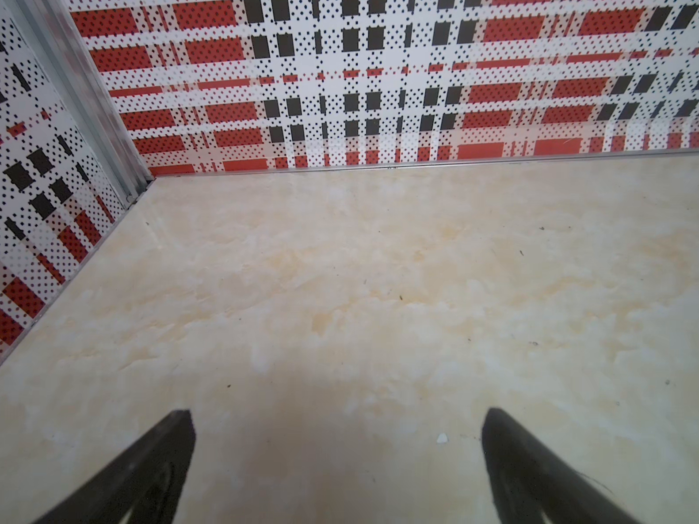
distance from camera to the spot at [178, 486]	0.087m
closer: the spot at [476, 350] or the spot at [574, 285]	The spot at [476, 350]
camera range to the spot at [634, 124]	0.454m
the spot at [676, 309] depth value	0.246m
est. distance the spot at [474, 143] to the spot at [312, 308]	0.365m
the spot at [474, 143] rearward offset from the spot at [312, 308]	0.207m
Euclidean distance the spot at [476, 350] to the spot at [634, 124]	0.468m
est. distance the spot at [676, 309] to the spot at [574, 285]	0.068m
